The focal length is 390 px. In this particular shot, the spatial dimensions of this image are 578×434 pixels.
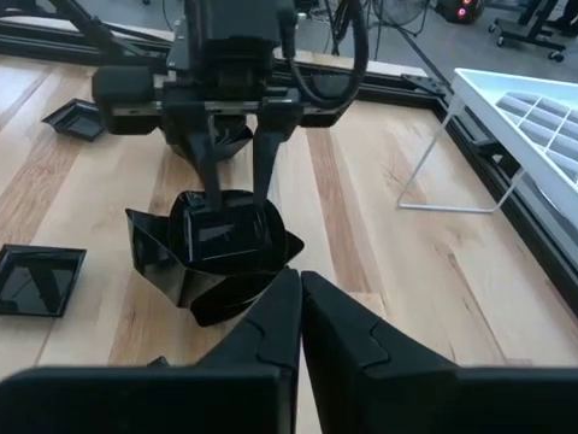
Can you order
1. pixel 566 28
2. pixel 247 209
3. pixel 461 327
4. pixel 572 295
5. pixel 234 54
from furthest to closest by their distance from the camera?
pixel 566 28 → pixel 572 295 → pixel 461 327 → pixel 247 209 → pixel 234 54

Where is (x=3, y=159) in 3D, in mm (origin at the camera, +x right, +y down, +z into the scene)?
(-292, -58, 375)

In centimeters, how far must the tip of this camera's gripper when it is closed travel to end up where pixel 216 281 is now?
15.4

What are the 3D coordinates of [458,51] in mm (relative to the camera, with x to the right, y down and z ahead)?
(1543, -1518, 3654)

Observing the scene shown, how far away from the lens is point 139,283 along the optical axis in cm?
30.5

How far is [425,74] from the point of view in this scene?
2.435ft

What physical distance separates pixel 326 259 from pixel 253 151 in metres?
0.14

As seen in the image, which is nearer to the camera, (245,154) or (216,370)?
(216,370)

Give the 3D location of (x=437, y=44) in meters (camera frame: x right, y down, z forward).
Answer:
(1.375, -1.608, 3.698)

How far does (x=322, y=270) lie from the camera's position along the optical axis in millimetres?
357

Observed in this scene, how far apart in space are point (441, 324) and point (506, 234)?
177 mm

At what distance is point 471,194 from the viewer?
1.635 feet

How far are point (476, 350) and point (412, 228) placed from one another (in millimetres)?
140

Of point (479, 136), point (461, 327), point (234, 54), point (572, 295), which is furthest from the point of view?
point (479, 136)

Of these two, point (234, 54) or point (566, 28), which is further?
point (566, 28)

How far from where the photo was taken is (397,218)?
0.43 meters

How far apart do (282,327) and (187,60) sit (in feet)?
0.81

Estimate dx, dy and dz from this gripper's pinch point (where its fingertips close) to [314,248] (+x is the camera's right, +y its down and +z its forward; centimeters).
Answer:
(2.1, 1.2, 26.6)

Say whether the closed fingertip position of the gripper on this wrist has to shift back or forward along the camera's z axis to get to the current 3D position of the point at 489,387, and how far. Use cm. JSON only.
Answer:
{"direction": "back", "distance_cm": 7.4}

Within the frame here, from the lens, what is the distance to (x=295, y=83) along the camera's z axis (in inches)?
11.29

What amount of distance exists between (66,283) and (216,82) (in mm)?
187

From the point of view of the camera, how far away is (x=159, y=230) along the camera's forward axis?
0.890 ft

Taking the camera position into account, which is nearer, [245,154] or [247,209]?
[247,209]

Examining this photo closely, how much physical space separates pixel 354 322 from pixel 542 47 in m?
5.21

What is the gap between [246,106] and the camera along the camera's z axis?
266mm

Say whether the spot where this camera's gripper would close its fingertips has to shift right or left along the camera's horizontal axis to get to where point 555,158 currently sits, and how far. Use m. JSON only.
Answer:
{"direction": "right", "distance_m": 0.179}

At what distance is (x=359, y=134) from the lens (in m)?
0.56
